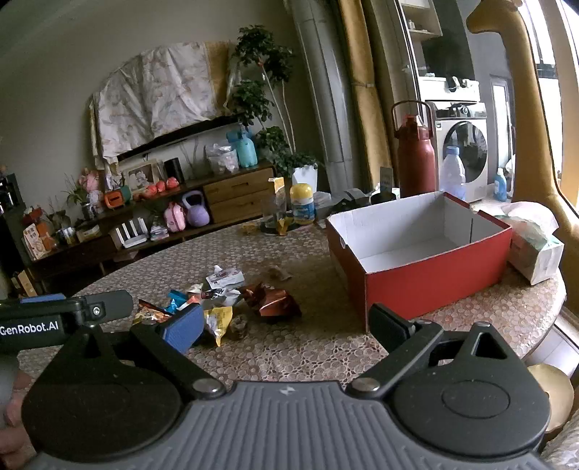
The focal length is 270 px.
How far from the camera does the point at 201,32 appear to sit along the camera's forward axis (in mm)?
1497

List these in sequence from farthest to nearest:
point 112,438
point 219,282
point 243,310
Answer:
1. point 219,282
2. point 243,310
3. point 112,438

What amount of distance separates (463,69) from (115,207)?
9.800ft

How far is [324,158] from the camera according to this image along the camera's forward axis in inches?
75.36

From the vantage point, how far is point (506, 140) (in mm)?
1710

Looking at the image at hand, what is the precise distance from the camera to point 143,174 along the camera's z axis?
6.353ft

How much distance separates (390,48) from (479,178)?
1.193m

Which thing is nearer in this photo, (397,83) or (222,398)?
(222,398)

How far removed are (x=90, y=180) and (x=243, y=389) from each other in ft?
7.877

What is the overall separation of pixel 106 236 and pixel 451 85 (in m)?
2.778

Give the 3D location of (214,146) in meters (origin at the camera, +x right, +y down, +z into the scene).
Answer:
(-0.511, -0.673, 1.781)

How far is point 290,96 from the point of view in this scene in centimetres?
175.7

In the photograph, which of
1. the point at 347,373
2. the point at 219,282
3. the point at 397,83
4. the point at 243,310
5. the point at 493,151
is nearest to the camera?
the point at 347,373

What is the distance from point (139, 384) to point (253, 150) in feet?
6.346

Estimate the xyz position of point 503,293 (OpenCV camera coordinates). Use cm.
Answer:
(35.9, 8.5, 33.9)

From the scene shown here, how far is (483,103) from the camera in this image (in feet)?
4.892

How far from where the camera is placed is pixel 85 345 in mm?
65

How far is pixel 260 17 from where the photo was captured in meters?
1.497

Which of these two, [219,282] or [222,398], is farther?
[219,282]

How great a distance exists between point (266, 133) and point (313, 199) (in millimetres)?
1262

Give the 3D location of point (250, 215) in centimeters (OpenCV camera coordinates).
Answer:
(-25.8, -18.8, 190.1)

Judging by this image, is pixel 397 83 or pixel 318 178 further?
pixel 318 178

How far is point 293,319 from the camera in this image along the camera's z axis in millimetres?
424
